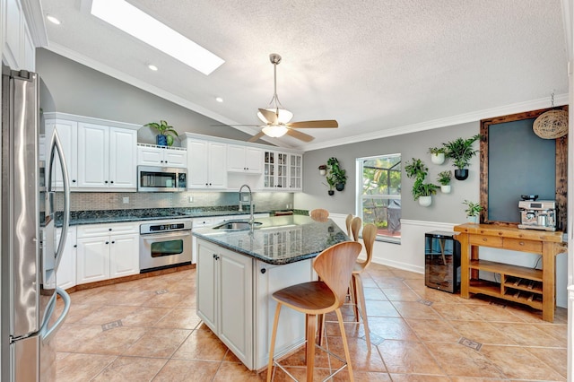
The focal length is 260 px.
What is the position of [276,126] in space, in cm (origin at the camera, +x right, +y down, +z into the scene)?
(-10, -65, 260)

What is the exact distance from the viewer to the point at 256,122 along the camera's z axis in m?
5.05

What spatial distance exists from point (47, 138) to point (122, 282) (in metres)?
3.17

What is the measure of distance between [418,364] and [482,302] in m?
1.66

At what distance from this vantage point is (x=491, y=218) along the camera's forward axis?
334 cm

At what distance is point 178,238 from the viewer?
4.02m

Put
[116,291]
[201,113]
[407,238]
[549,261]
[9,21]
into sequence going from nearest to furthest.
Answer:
1. [9,21]
2. [549,261]
3. [116,291]
4. [407,238]
5. [201,113]

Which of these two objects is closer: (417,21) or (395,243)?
(417,21)

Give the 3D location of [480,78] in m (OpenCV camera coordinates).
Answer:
(2.12, -1.23, 2.80)

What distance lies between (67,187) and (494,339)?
11.0ft

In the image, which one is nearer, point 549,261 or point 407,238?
point 549,261

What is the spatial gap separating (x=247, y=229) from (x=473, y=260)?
9.65ft

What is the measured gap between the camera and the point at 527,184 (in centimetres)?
307

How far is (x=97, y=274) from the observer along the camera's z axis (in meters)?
3.38

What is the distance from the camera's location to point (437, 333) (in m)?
2.33

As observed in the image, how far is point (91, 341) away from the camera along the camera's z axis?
2189 millimetres

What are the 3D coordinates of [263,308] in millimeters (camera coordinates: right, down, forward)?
(-162, 804, 1743)

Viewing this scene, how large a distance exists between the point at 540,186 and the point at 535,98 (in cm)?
102

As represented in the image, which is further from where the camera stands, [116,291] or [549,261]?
[116,291]

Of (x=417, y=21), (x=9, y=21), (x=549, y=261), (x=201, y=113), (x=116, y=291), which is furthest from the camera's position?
(x=201, y=113)

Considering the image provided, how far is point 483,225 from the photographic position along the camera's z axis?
3.18m

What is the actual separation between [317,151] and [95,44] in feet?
13.5

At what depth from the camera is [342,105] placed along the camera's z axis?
12.5 feet
